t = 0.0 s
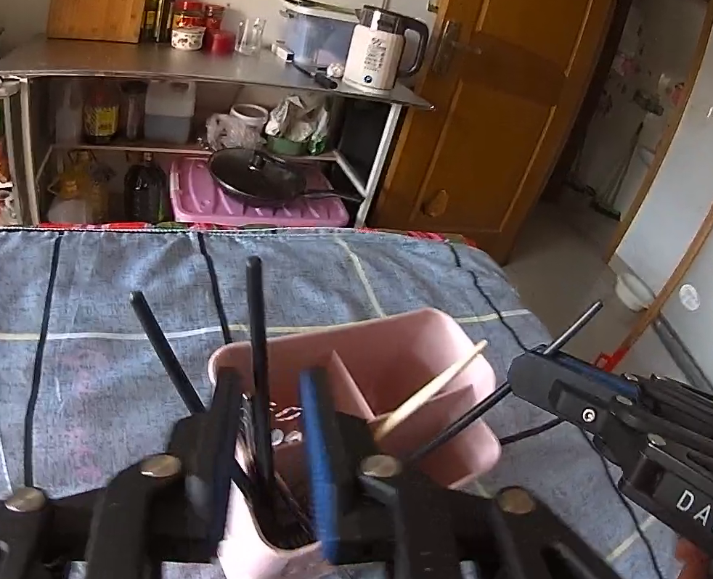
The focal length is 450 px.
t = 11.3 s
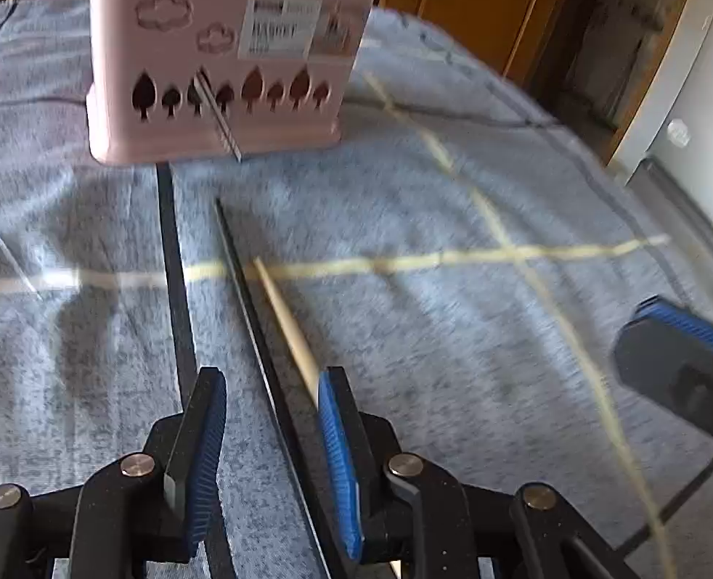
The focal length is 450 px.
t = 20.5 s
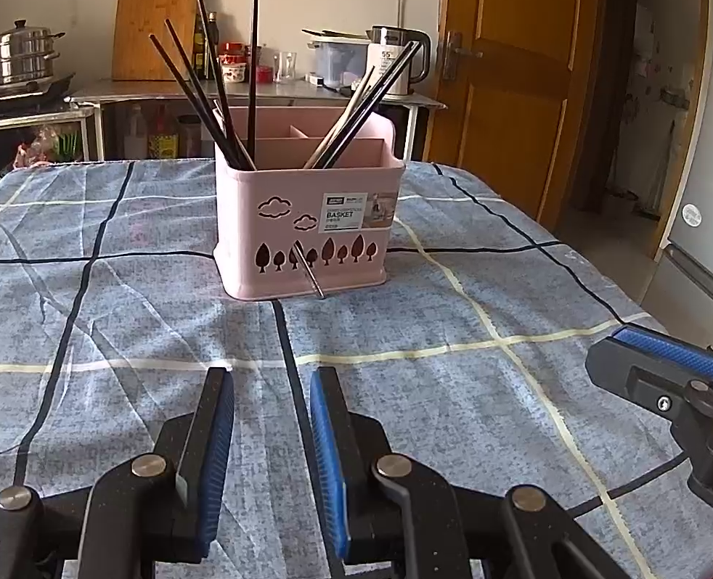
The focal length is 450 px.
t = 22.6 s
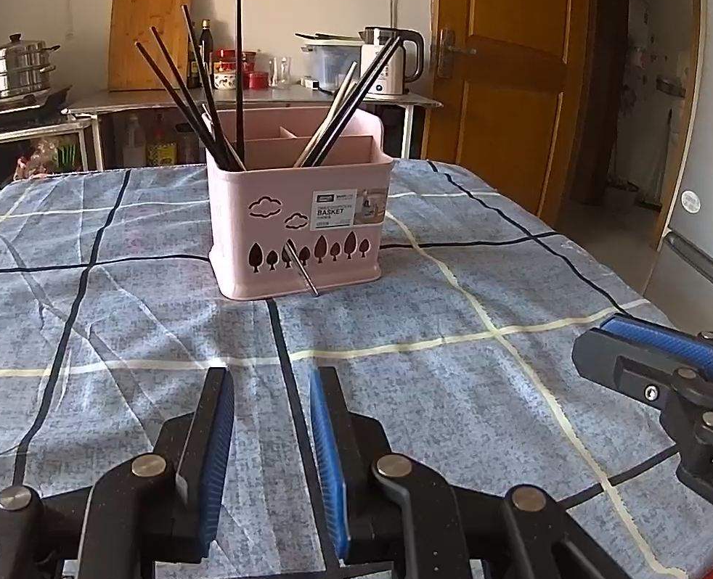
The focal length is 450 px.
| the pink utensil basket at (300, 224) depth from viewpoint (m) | 0.352 |
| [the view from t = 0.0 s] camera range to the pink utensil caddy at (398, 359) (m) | 0.271 |
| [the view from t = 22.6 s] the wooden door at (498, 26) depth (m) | 1.400 |
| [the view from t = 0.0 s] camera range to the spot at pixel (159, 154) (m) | 1.339 |
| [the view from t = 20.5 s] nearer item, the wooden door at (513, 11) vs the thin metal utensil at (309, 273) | thin metal utensil |
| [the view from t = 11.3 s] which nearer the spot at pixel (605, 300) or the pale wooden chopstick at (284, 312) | pale wooden chopstick at (284, 312) |
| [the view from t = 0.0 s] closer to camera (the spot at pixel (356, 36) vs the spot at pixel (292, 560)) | spot at pixel (292, 560) |
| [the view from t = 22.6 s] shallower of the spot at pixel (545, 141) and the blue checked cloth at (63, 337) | blue checked cloth at (63, 337) |
